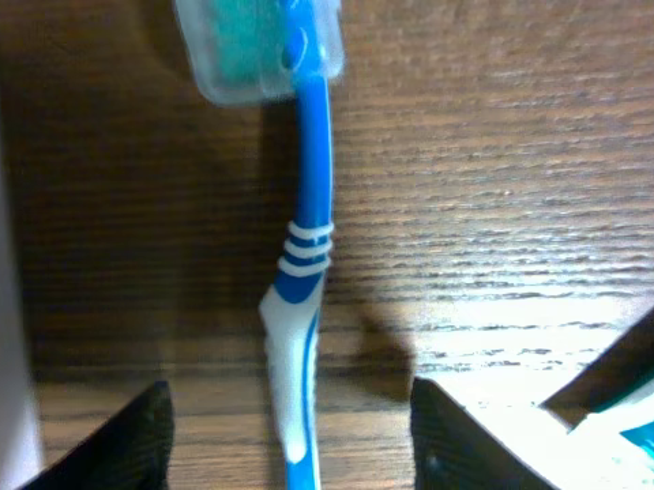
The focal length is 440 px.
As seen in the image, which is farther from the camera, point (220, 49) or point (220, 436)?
point (220, 436)

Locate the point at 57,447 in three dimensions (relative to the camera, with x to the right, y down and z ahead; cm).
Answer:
(-6.7, 5.1, 10.3)

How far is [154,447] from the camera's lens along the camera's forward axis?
0.08 metres

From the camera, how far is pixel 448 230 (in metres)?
0.10

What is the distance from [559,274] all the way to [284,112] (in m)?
0.07

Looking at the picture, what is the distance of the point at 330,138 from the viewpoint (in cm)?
8.1

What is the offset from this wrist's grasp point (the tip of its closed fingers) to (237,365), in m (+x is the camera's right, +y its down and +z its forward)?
(-0.010, -0.007, 0.006)

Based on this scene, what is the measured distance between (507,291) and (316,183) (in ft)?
0.16

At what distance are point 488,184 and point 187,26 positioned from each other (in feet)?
0.21

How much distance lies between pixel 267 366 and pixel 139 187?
0.05 m

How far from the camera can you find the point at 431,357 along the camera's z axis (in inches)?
4.08

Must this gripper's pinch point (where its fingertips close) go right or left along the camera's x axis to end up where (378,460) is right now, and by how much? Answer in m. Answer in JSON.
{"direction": "right", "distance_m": 0.023}

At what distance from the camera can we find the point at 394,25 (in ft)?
0.27

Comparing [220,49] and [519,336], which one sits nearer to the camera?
[220,49]

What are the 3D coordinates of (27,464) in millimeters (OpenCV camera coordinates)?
(-72, 53, 98)

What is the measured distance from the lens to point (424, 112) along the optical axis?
8.8cm

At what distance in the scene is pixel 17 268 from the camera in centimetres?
9.0

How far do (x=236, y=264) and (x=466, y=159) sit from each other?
5.2cm

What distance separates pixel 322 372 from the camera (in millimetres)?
103

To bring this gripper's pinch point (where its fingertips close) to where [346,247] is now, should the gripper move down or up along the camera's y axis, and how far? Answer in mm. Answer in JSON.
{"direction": "up", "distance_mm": 34}

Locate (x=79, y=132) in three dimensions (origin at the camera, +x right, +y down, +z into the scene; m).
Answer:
(-0.049, -0.022, 0.083)

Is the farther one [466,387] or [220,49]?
[466,387]

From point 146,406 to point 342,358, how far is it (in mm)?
44

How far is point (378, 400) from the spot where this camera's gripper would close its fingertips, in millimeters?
25

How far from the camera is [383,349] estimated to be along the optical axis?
0.10 metres
